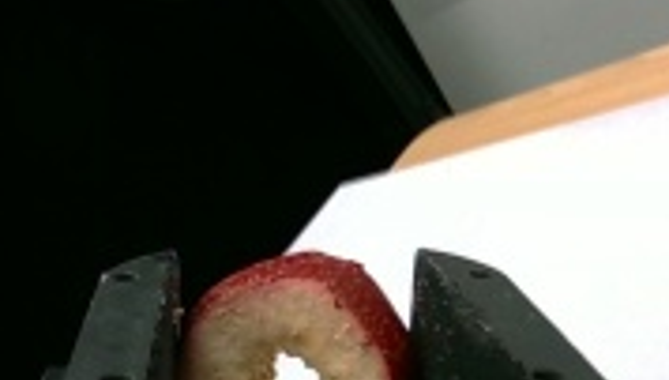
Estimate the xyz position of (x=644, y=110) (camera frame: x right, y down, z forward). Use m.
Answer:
(0.150, -0.037, 0.430)

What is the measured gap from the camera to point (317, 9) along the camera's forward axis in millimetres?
1725

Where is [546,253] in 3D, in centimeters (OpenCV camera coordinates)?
(9.2, 2.9, 37.5)

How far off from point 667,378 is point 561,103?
0.958ft

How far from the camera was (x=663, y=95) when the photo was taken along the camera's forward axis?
430mm

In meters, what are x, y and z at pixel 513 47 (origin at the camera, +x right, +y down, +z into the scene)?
(0.406, -0.327, 2.021)

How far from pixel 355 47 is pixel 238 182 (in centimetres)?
37.2

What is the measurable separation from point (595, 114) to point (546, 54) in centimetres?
155.9

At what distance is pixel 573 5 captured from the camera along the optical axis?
1883mm

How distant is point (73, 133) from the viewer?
58.36 inches

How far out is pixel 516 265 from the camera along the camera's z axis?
1.257 feet

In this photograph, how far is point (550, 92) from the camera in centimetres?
57.4

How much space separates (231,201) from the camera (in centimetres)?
169.5

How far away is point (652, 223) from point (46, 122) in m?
1.29

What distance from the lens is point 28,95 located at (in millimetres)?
1435

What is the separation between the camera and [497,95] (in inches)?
83.01

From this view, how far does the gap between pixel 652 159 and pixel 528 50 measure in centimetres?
167.2

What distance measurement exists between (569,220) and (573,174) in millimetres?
42
